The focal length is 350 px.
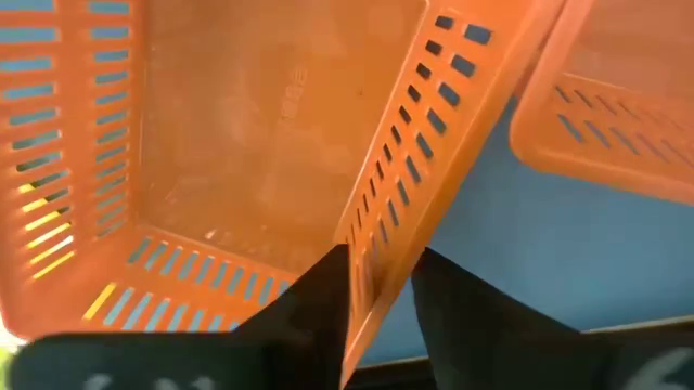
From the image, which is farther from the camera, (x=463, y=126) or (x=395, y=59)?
(x=395, y=59)

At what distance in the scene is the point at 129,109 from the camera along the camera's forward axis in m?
0.134

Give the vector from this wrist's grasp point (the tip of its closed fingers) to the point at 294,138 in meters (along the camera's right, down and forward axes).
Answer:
(-0.031, -0.042, 0.026)

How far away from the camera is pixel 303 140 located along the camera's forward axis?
0.135 metres

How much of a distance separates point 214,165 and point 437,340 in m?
0.109

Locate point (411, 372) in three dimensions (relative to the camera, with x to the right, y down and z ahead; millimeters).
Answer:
(34, 95, 191)

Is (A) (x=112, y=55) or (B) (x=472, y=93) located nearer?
(B) (x=472, y=93)

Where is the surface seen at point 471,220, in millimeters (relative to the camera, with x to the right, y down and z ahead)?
(50, 9, 144)

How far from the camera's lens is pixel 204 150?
14.1 cm

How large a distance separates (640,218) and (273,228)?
151 millimetres

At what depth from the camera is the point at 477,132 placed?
65 millimetres

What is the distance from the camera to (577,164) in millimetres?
72

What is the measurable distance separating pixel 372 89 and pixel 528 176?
68 mm

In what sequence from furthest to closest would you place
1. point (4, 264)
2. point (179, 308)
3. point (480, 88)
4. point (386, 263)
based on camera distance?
1. point (179, 308)
2. point (4, 264)
3. point (386, 263)
4. point (480, 88)

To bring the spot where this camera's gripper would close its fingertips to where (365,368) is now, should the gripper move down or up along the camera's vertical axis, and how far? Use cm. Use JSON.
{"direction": "down", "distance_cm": 7.6}

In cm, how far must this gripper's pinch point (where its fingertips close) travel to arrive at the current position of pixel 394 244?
2.2

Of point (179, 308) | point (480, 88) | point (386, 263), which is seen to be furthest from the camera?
point (179, 308)

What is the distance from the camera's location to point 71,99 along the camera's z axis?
11.5cm

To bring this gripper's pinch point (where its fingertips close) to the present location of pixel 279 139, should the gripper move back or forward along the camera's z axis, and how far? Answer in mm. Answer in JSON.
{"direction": "forward", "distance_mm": 27}

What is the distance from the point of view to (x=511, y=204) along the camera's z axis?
5.49 inches

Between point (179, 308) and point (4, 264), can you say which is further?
point (179, 308)

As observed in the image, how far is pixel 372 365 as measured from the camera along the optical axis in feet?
0.641

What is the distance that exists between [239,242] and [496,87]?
131 millimetres

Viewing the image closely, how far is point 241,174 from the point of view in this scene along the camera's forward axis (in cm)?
14.5

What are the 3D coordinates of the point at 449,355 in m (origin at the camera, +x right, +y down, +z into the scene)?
(0.021, 0.034, 0.075)

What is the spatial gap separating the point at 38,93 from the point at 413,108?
11.6 centimetres

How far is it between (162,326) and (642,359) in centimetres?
14.6
